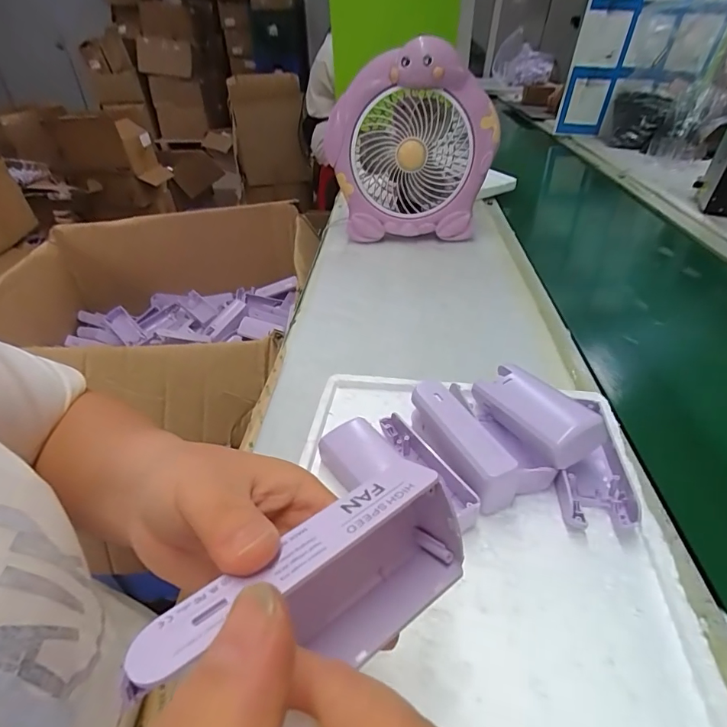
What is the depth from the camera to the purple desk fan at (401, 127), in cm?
70.5
